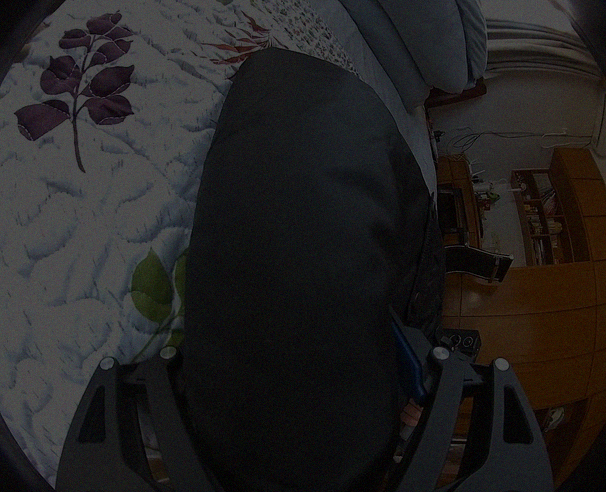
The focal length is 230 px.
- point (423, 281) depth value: 19.0 centimetres.
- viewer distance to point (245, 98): 9.7 centimetres.
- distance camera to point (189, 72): 9.4 centimetres.
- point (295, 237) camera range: 7.4 centimetres.
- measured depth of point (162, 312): 8.6 centimetres.
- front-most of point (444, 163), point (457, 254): Point (457, 254).
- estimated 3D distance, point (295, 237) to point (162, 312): 6.9 centimetres.
